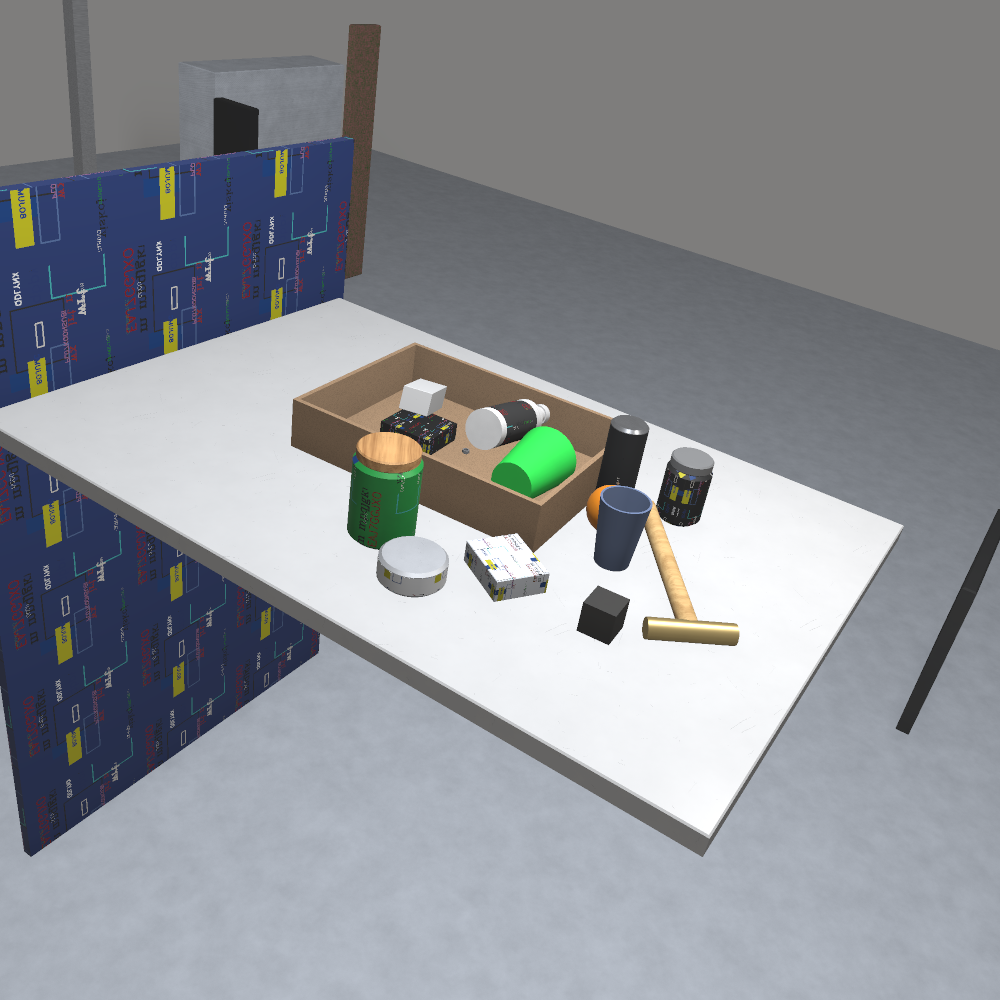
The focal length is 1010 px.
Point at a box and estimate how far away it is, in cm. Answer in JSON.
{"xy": [506, 567], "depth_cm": 121.9}
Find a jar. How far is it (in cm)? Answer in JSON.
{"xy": [384, 488], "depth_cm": 121.2}
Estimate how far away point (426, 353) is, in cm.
163.5
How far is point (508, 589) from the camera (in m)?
1.207
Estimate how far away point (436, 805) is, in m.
2.097
